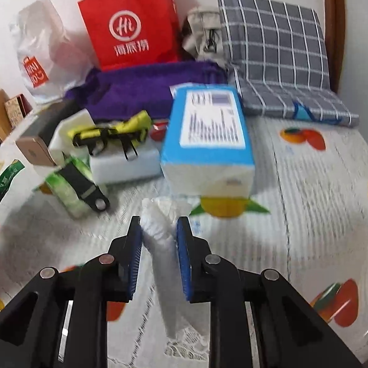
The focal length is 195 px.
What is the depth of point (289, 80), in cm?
32.3
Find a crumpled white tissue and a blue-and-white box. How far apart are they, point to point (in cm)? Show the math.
Crumpled white tissue: pixel (160, 220), depth: about 11.6 cm
Blue-and-white box: pixel (208, 138), depth: about 18.3 cm
Difference in the image plane: about 7.8 cm
Depth difference = 18.3 - 11.6 = 6.7 cm
Straight-line distance = sqrt(difference in the image plane^2 + depth difference^2) = sqrt(7.8^2 + 6.7^2) = 10.3 cm
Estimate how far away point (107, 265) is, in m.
0.071
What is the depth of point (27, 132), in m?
0.282
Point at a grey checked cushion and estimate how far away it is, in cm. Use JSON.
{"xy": [276, 50], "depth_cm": 29.8}
